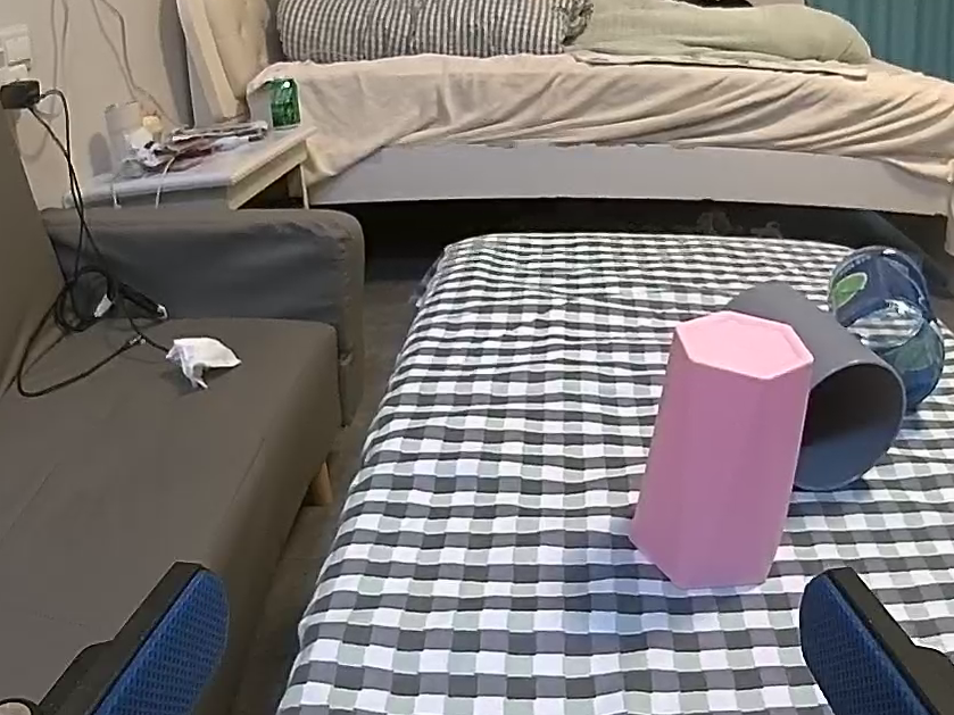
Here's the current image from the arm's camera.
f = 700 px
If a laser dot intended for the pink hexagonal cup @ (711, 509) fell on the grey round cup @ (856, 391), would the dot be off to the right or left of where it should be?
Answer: right
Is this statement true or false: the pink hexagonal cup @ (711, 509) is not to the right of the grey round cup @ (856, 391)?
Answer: true
